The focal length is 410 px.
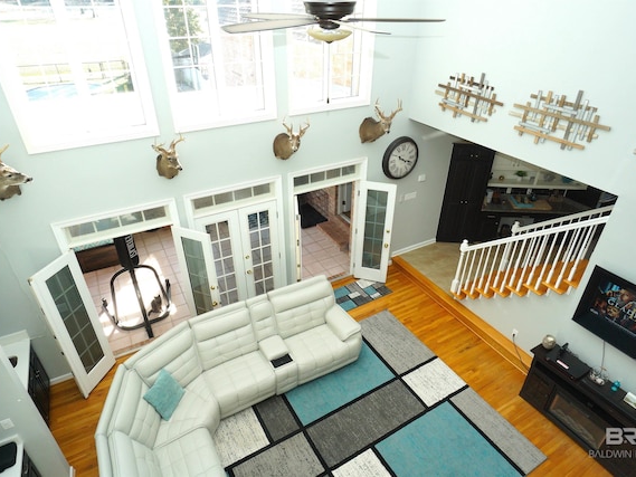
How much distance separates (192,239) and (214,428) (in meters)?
2.26

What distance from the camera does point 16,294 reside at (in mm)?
4751

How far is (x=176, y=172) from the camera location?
4.88 m

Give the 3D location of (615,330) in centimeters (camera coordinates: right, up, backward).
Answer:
(310, -96, -422)

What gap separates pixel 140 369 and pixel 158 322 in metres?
2.18

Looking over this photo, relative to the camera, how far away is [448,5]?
5284mm

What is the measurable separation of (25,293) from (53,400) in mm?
1483

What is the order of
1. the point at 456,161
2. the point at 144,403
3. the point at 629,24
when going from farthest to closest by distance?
the point at 456,161 > the point at 144,403 > the point at 629,24

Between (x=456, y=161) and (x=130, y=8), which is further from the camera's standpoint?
(x=456, y=161)

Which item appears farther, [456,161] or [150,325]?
[456,161]

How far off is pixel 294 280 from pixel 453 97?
3.70 meters

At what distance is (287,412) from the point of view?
491cm

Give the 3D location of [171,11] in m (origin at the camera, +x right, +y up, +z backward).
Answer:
(-1.59, 2.46, -4.45)

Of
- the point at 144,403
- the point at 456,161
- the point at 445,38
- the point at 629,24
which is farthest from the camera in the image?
the point at 456,161

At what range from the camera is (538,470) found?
4.34 meters

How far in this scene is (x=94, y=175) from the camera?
4.62 metres

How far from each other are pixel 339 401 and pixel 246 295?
2.25 meters

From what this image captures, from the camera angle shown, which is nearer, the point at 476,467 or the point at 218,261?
the point at 476,467

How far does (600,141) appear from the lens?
3.98 meters

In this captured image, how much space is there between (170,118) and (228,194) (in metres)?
1.28

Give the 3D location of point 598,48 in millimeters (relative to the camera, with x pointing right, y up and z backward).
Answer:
(2656, 1798, -3832)

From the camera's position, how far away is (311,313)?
558 cm

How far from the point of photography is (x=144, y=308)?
6013 millimetres
